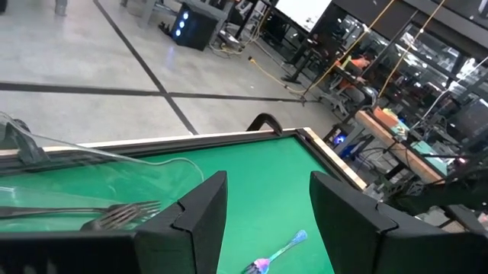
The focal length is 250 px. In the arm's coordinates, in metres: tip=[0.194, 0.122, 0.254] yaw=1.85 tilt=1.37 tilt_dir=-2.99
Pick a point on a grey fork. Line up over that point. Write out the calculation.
Grey fork: at (9, 211)
Spot straight below the gripper: below the image
Error right in the image ≈ -0.162 m
Error up in the image ≈ 0.099 m
Image right, in the arm's axes = (cos(yaw), sin(yaw)) = (cos(1.85), sin(1.85)) = (-0.276, 0.961)
Image up, in the arm's axes = (-sin(yaw), cos(yaw)) = (-0.961, -0.276)
Move = error right · image right + error up · image up = -0.162 · (-0.276, 0.961) + 0.099 · (-0.961, -0.276) = (-0.050, -0.183) m
Goal = tip + move = (0.194, 0.122) + (-0.050, -0.183) = (0.144, -0.061) m
Distance to move = √((-0.050)² + (-0.183)²) = 0.190 m
Already lined up (within 0.02 m)? 0.190 ≥ 0.02, so no
